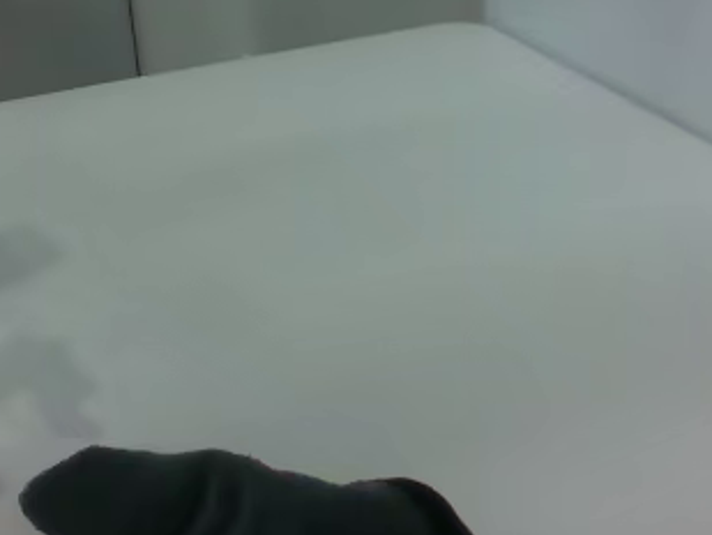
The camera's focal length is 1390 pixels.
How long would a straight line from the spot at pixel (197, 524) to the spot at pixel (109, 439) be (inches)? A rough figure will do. approx 3 inches
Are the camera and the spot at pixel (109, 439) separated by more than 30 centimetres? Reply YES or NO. YES.
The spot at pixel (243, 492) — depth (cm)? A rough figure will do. 42 centimetres or so.
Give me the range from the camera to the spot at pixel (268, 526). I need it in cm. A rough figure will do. The camera is 41 centimetres from the spot at pixel (268, 526).
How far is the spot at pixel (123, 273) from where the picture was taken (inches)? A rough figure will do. Its depth is about 23 inches.
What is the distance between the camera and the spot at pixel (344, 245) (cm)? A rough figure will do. I'd say 61 centimetres.
